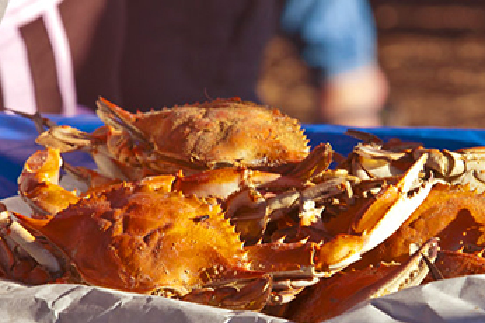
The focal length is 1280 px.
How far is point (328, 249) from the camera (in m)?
0.714
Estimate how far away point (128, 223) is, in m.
0.732
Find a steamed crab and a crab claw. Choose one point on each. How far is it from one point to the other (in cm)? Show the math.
Steamed crab: at (160, 242), depth ≈ 72.3 cm
Crab claw: at (360, 287), depth ≈ 70.4 cm
Gap across the image ≈ 11.5 cm
Depth gap = 72.3 - 70.4 = 1.9 cm
Distance = sqrt(gap across the image^2 + depth gap^2) = sqrt(11.5^2 + 1.9^2) = 11.7 cm
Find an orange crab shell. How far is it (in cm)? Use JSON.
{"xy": [147, 240], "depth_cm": 72.3}
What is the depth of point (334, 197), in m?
0.786
